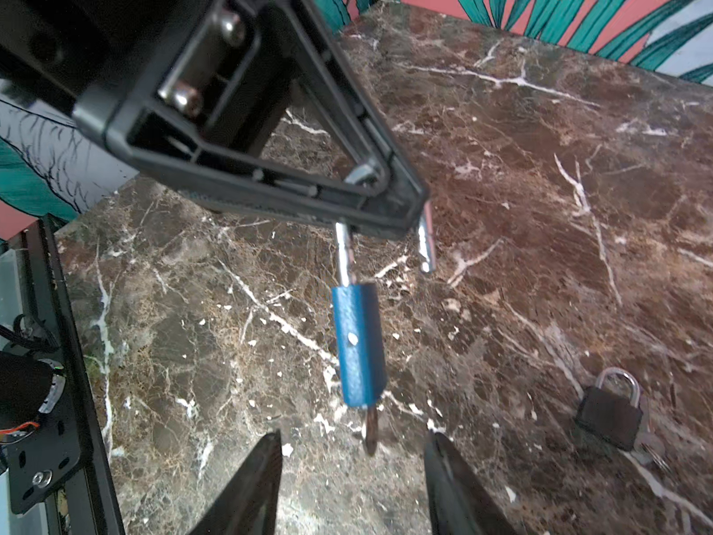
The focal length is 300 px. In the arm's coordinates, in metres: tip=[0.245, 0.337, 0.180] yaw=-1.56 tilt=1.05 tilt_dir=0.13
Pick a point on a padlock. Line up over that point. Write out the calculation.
Padlock: at (608, 413)
Going straight down, the gripper lands at: (392, 469)
Error right in the picture ≈ 0.155 m
Error up in the picture ≈ 0.029 m
Picture right, in the arm's axes = (cos(yaw), sin(yaw)) = (cos(-1.56), sin(-1.56)) = (0.011, -1.000)
Picture up, in the arm's axes = (-sin(yaw), cos(yaw)) = (1.000, 0.011)
Move = error right * picture right + error up * picture up = 0.155 * (0.011, -1.000) + 0.029 * (1.000, 0.011) = (0.031, -0.155) m
New position = tip + move = (0.245, 0.337) + (0.031, -0.155) = (0.276, 0.182) m
Length of the move = sqrt(0.031^2 + (-0.155)^2) = 0.158 m
Lined up before moving (within 0.02 m)? 0.158 >= 0.02, so no
